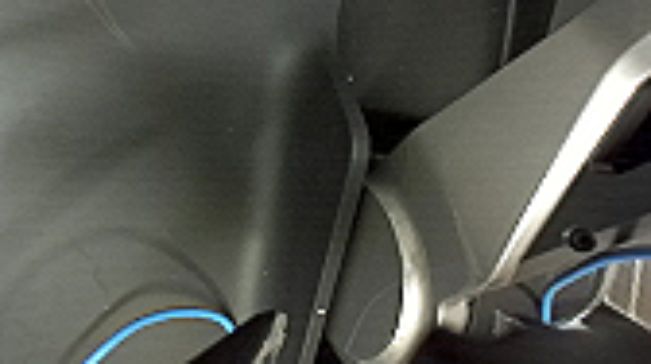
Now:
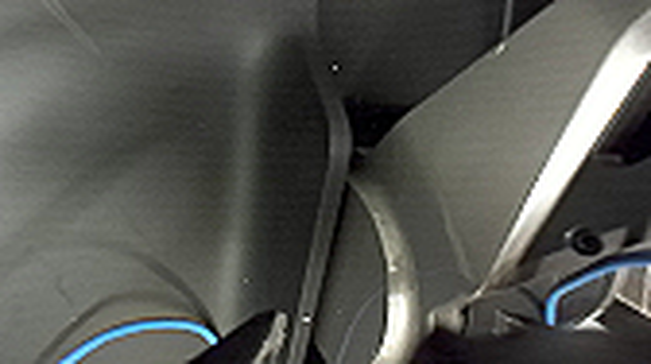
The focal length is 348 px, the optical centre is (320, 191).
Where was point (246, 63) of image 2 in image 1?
[272, 72]
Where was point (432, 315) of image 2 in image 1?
[442, 306]
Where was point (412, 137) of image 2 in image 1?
[426, 145]
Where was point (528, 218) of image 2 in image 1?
[532, 218]
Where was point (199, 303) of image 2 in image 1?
[220, 294]
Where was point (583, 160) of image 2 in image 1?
[583, 164]
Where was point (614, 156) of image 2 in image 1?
[606, 165]
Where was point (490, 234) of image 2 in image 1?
[497, 232]
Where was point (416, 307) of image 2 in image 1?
[428, 298]
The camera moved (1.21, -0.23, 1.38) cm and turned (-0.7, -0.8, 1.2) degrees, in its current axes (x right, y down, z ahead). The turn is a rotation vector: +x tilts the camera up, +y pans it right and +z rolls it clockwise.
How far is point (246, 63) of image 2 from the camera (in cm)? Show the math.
In image 1: (272, 72)
Lens distortion: small
Without the rotation = (272, 72) rotated by (0.7, 0.8, -1.2) degrees = (274, 68)
Disparity in x = 274 - 246 = 28 px
Pixels from centre = 274 - 320 = -46 px
Depth = (focal length * move right - pixels from centre * move ahead) / disparity = (348 * 1.21 - (-46) * 1.38) / 28 = (421.08 - (-63.48)) / 28 = 484.56 / 28 = 17.3 cm
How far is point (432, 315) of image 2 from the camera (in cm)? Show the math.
In image 1: (442, 306)
Lens distortion: small
Without the rotation = (442, 306) rotated by (0.7, 0.8, -1.2) degrees = (449, 299)
Disparity in x = 449 - 432 = 17 px
Pixels from centre = 449 - 320 = 129 px
Depth = (focal length * move right - pixels from centre * move ahead) / disparity = (348 * 1.21 - 129 * 1.38) / 17 = (421.08 - 178.02) / 17 = 243.06 / 17 = 14.3 cm
